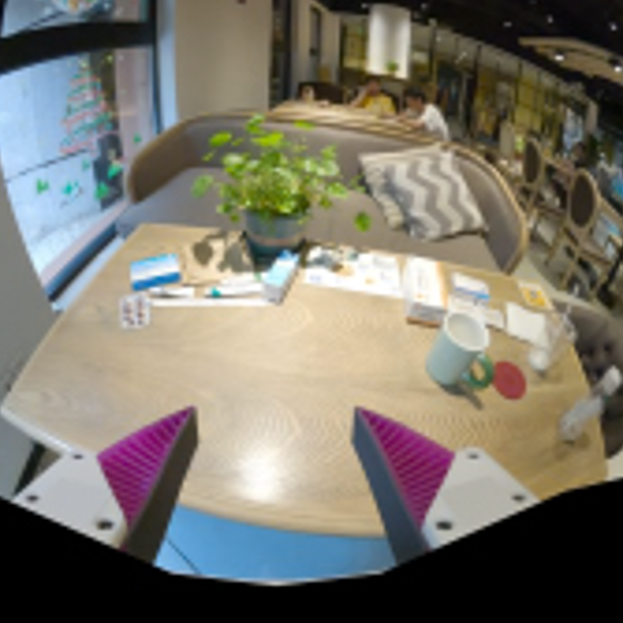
what is distance between pixel (24, 311) and pixel (113, 229)
Measure in centimeters.
78.7 cm
If I'm looking through this camera, how far away is pixel (98, 389) (centimeters)?
42.8 cm
Would pixel (162, 124) be farther from the viewpoint than pixel (24, 311)? Reply YES or NO.
YES
In this picture, how far from the camera is pixel (113, 229) (centimeters)?
140.8 cm
the camera and pixel (76, 498) less than 4 cm apart? Reply YES or NO.
NO
I want to know how far pixel (76, 498) is from pixel (542, 270). Measure in centimeters.
302.5 cm
Which is nearest the camera out of pixel (542, 270) and pixel (318, 471)?
Pixel (318, 471)
